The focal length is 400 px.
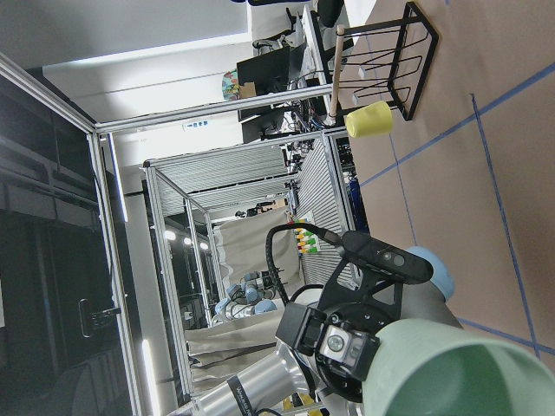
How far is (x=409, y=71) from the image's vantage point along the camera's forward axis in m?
0.908

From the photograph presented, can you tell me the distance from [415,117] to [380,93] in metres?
0.196

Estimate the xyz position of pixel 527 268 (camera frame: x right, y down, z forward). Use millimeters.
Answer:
(404, 100, 649)

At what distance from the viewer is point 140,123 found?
146.3cm

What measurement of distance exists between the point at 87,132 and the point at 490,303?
1.336 m

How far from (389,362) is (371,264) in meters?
0.134

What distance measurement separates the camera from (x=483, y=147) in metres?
0.701

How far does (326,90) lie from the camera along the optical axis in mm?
1524

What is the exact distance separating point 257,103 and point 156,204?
0.988 m

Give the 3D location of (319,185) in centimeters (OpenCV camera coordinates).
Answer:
(26.3, -13.4, 257.0)

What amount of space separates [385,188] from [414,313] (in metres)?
0.886

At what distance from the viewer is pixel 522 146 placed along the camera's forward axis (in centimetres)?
60.3

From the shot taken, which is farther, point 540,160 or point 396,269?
point 540,160

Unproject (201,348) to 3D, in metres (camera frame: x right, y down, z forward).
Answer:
(-0.367, 0.679, 1.913)

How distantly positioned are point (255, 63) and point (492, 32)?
187.9 centimetres

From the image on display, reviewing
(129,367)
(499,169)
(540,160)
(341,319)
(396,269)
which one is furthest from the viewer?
(129,367)

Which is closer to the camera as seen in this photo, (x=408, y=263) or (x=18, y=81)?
(x=408, y=263)

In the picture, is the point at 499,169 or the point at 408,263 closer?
the point at 408,263

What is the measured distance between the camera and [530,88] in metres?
0.563

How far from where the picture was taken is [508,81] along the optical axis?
603 millimetres

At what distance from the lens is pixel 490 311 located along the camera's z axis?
789 mm

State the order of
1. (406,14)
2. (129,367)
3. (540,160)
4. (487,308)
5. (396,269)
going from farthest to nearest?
(129,367), (406,14), (487,308), (540,160), (396,269)

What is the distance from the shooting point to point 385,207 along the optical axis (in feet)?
4.167
